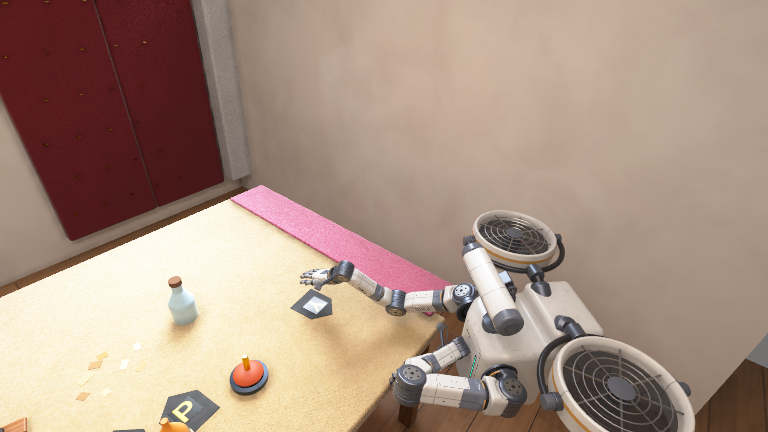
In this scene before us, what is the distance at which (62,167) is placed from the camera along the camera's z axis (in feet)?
8.17

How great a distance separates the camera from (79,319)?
1456 millimetres

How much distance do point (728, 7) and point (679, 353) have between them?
1477mm

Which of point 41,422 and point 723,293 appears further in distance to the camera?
point 723,293

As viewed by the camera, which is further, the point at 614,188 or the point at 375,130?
the point at 375,130

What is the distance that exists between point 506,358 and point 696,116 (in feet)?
3.89

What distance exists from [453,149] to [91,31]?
226.7cm

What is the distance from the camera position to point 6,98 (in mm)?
2162

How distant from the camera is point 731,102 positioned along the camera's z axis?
1.38 meters

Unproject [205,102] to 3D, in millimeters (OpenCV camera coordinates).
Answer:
(-1403, -892, 3082)

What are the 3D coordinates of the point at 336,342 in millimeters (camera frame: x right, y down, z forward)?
(-174, 463, 1434)

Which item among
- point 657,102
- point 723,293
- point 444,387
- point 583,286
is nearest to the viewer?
point 444,387

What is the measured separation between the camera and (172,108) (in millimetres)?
2897

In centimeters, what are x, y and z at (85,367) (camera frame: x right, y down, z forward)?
(-98.5, 50.0, 129.4)

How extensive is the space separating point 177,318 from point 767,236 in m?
2.22

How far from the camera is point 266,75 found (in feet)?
9.43

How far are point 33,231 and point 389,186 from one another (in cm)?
233.7

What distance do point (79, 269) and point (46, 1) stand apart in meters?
1.55

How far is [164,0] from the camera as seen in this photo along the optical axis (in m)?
2.59

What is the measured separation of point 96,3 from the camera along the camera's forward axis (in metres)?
2.32

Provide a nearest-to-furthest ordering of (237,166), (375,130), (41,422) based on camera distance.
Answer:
(41,422) < (375,130) < (237,166)

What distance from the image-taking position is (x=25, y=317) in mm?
1450

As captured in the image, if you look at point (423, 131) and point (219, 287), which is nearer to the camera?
point (219, 287)
